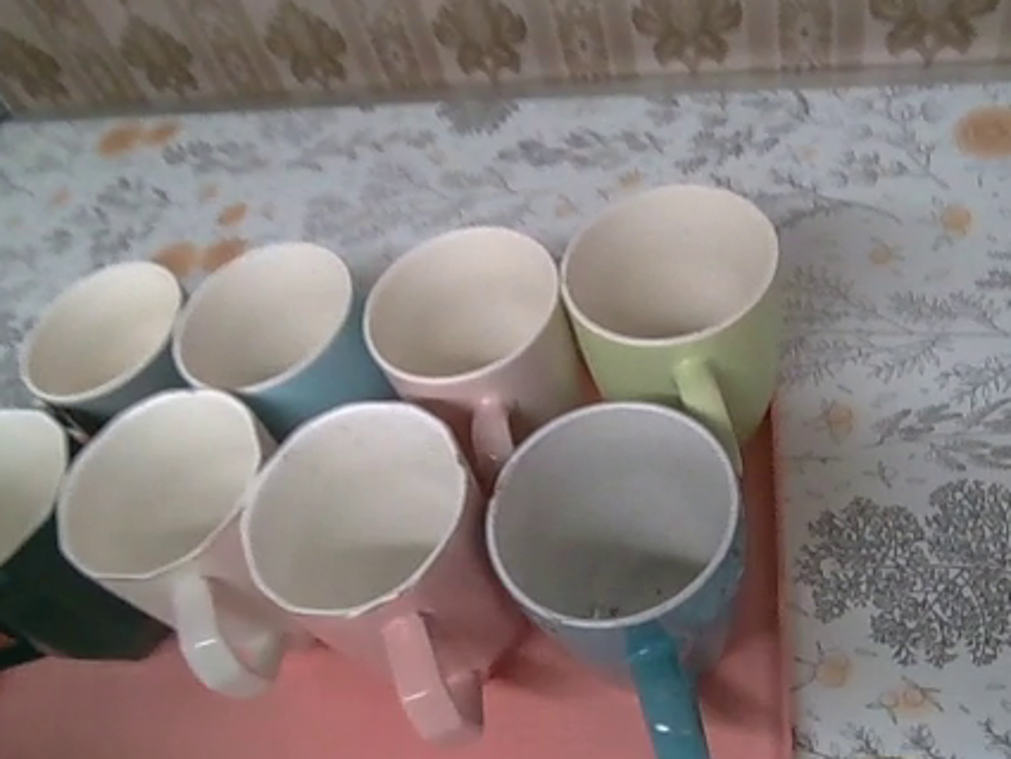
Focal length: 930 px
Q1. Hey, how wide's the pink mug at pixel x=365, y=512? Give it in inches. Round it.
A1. 3 inches

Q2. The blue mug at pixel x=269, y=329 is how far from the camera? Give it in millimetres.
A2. 424 millimetres

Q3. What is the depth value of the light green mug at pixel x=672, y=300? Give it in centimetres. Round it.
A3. 39 centimetres

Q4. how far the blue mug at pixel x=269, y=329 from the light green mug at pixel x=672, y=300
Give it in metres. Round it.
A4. 0.18 metres

